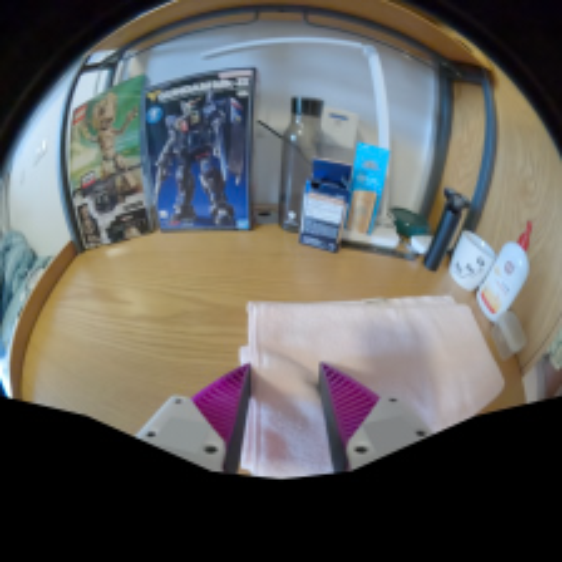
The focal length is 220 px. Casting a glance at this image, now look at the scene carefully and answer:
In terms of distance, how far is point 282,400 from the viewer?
177mm

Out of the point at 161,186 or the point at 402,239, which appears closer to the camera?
the point at 161,186

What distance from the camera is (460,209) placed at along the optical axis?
0.26 m

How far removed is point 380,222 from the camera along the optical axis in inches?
16.06

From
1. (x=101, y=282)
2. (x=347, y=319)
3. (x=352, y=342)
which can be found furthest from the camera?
(x=101, y=282)

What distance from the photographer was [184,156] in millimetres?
295

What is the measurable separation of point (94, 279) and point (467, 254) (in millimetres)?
684

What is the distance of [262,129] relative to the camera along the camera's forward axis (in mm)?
405

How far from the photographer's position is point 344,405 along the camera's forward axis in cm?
10.1

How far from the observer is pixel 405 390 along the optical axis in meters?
0.18

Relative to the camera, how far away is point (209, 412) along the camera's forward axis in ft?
0.29

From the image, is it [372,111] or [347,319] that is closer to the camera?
[347,319]

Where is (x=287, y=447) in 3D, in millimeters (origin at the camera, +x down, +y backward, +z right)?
(139, -142, 5)

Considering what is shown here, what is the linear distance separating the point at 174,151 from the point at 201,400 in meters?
0.36

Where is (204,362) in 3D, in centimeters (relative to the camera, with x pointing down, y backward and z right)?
(8.5, -20.6, -7.9)

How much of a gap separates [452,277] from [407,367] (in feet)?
0.90

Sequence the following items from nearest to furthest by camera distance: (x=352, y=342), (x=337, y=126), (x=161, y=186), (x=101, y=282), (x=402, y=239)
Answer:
(x=352, y=342) < (x=101, y=282) < (x=161, y=186) < (x=337, y=126) < (x=402, y=239)

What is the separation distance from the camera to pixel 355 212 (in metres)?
0.36

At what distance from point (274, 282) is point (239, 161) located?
0.658 feet

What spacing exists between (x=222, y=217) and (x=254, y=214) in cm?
10.0

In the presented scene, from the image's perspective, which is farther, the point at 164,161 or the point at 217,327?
the point at 164,161

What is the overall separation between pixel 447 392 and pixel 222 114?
479mm

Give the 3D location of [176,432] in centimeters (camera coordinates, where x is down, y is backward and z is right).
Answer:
(6.4, -6.7, -4.4)
